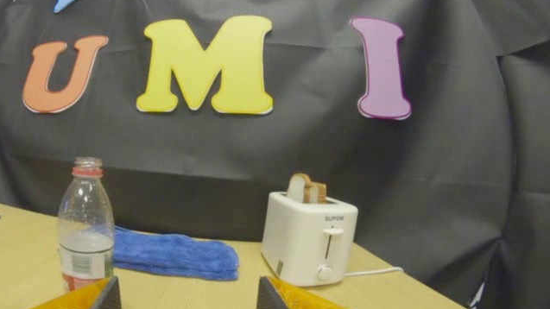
### Check: point (379, 219) nearer than 1 m to camera?
A) No
B) Yes
B)

### Is point (364, 13) or point (174, 278) the nearer one?
A) point (364, 13)
B) point (174, 278)
B)

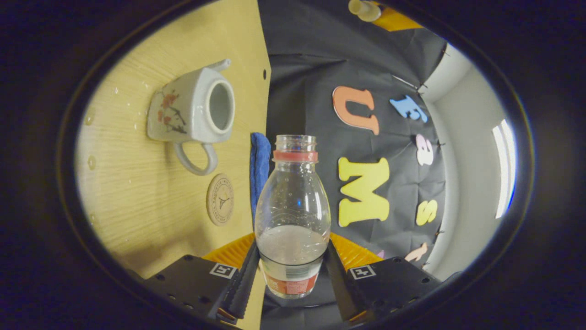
### Check: the coaster at (220, 199) nearer than 0.5 m to camera?
A) Yes
B) No
A)

### Is point (359, 66) or the white square ceramic teapot at (190, 112) the nearer one?
A) the white square ceramic teapot at (190, 112)
B) point (359, 66)
A)

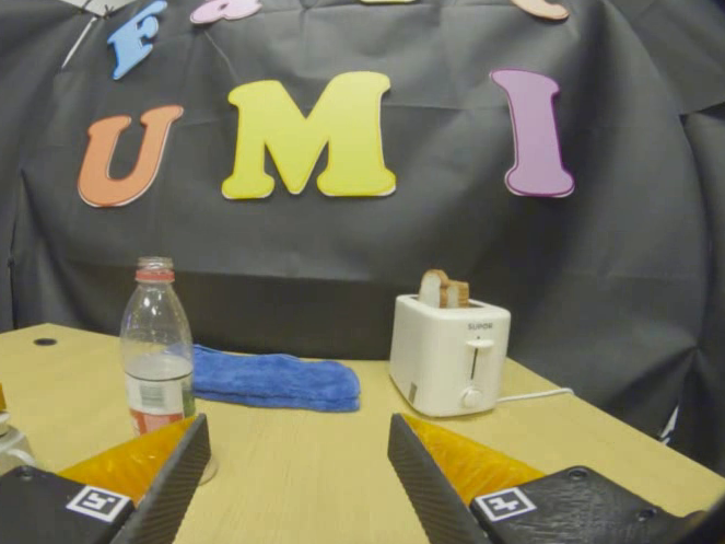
### Check: point (457, 497) nearer than 0.045 m to camera?
A) No
B) Yes
A)

### Is the white toaster at (448, 355) or the bottle at (158, 346) the nearer one?
A) the white toaster
B) the bottle
B)

